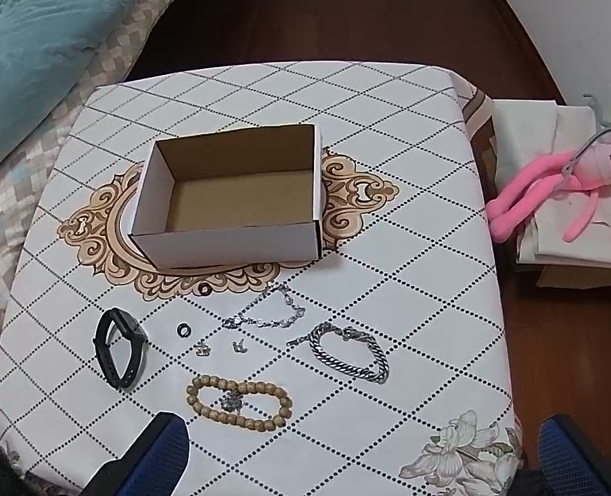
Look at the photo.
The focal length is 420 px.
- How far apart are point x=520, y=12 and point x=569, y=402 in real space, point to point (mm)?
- ~1355 mm.
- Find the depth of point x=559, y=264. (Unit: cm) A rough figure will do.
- ~69 cm.
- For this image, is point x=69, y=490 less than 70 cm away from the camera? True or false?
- True.
